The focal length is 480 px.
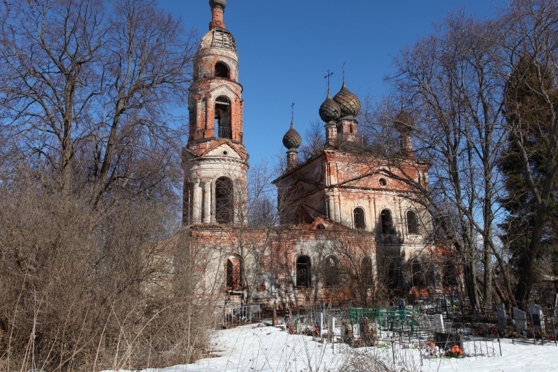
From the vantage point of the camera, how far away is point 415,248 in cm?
2819

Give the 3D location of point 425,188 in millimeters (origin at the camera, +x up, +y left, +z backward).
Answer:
(-98, -5979, -19284)

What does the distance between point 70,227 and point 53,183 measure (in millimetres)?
3205

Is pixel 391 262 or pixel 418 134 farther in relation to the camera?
pixel 391 262

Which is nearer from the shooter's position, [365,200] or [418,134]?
[418,134]

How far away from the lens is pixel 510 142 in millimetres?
18257

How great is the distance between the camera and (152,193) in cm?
1840

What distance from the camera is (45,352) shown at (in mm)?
8816

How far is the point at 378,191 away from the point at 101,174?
1772cm

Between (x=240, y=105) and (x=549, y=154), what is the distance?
46.0 ft

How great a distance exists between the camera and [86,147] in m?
16.5

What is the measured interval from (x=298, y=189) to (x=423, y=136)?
14.8 meters

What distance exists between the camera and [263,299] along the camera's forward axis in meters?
21.2

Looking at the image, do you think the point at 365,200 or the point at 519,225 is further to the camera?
the point at 365,200

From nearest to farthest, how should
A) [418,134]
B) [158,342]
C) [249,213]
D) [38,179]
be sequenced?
[158,342], [38,179], [418,134], [249,213]

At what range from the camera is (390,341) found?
12.1 m

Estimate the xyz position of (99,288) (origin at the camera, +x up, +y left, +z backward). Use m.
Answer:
(-2.03, 3.57, -9.62)

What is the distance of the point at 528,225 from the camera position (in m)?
17.1

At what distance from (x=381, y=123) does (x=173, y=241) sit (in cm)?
912

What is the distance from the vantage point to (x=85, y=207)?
11.0m

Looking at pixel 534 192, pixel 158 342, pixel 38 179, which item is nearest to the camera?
pixel 158 342

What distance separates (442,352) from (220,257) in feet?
37.4

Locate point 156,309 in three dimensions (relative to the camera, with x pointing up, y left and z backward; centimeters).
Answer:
(-283, 281, -1108)
